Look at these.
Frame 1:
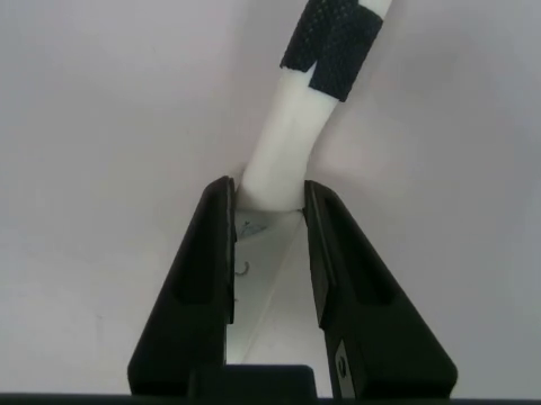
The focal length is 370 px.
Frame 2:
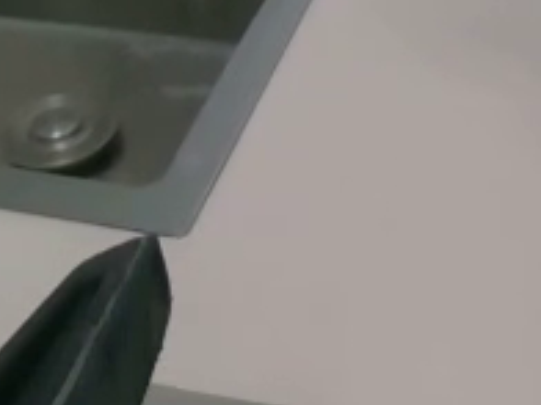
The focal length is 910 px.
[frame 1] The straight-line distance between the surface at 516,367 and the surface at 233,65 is 18.4 centimetres.
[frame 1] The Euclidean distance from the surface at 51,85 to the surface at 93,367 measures 12.5 centimetres.
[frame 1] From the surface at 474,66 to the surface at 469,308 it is 10.3 centimetres.
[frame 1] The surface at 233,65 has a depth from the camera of 14.6 centimetres.
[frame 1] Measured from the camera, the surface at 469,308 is 16.9 centimetres away.
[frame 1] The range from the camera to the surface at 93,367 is 16.3 centimetres.
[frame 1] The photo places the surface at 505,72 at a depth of 15.4 centimetres.
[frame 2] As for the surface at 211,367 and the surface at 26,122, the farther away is the surface at 26,122.
